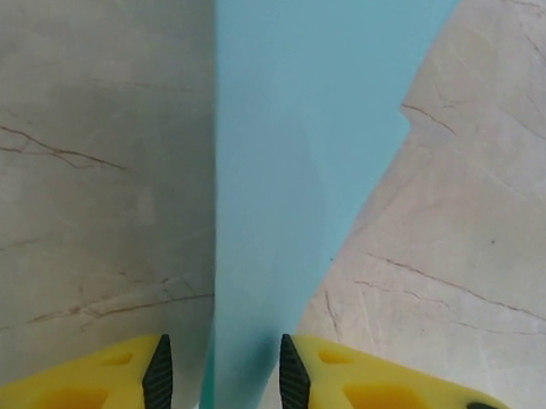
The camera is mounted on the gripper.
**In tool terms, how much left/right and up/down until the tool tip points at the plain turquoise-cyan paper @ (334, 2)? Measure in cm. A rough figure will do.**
Right: 2 cm, up: 7 cm.

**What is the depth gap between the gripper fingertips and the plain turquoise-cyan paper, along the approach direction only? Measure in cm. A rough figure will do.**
4 cm.

